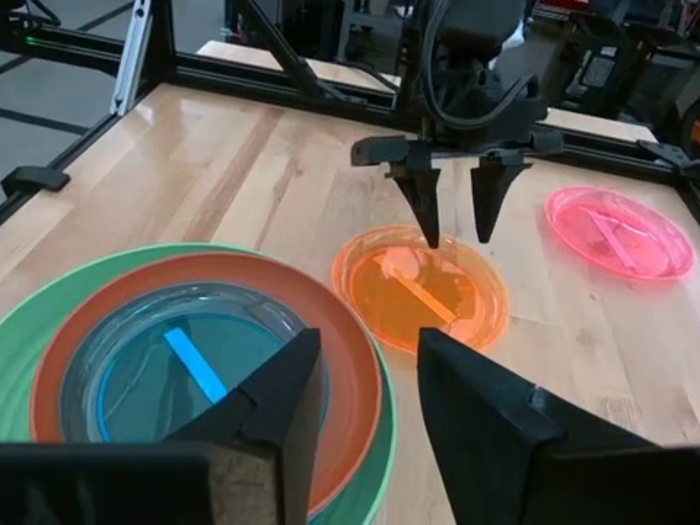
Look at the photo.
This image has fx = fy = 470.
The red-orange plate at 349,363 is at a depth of 306 mm.
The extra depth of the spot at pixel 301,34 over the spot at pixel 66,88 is 523 mm.
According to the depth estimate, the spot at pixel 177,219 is 451 mm from the camera.
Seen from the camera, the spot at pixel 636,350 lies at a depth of 423 mm.
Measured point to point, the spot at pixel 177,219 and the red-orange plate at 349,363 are 246 mm apart.
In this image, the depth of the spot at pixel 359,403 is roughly 286 mm.
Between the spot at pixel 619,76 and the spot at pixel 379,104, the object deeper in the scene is the spot at pixel 619,76.
